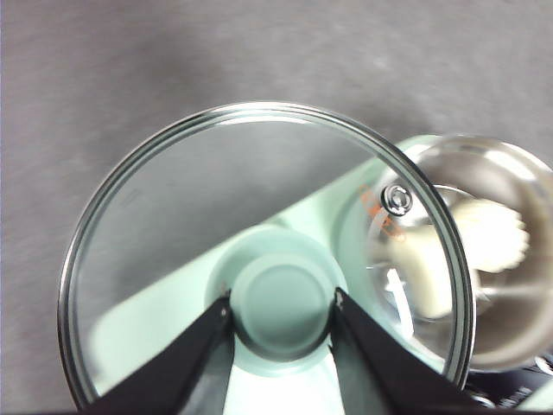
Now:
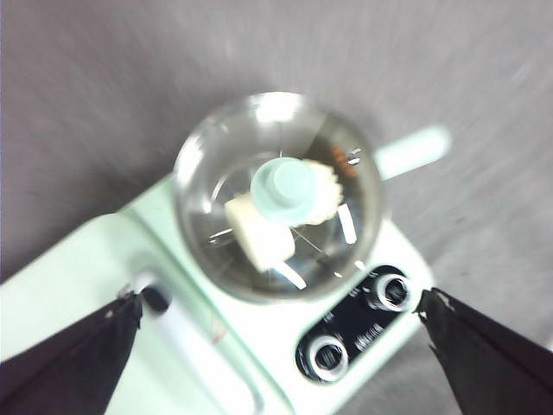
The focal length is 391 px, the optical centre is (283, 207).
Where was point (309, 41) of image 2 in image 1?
[461, 65]
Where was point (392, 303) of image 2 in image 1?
[548, 364]
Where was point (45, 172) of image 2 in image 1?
[186, 166]
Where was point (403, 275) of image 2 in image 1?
out of view
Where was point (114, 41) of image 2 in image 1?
[266, 42]
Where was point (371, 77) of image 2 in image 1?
[521, 111]
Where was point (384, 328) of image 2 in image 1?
[530, 389]
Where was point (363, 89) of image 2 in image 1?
[512, 123]
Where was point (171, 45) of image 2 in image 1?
[321, 53]
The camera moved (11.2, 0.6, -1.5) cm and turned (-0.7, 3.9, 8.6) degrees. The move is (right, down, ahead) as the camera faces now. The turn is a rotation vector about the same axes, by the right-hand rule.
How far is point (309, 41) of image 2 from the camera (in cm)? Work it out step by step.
Match in image 1: (461, 65)
Lens distortion: small
With the camera's turn undone = (461, 65) rotated by (0.7, -3.9, -8.6) degrees = (408, 41)
Shift in x = 408 − 309 = 99 px
Pixels from centre = 408 − 283 = 125 px
Depth = (focal length × move right − pixels from centre × move ahead) ÷ shift = (391 × 11.2 − 125 × (-1.5)) ÷ 99 = (4379.2 − (-187.5)) ÷ 99 = 4566.7 ÷ 99 = 46.1 cm
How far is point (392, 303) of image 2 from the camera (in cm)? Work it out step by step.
Match in image 1: (548, 364)
Lens distortion: small
With the camera's turn undone = (548, 364) rotated by (0.7, -3.9, -8.6) degrees = (529, 314)
Shift in x = 529 − 392 = 137 px
Pixels from centre = 529 − 283 = 246 px
Depth = (focal length × move right − pixels from centre × move ahead) ÷ shift = (391 × 11.2 − 246 × (-1.5)) ÷ 137 = (4379.2 − (-369)) ÷ 137 = 4748.2 ÷ 137 = 34.7 cm
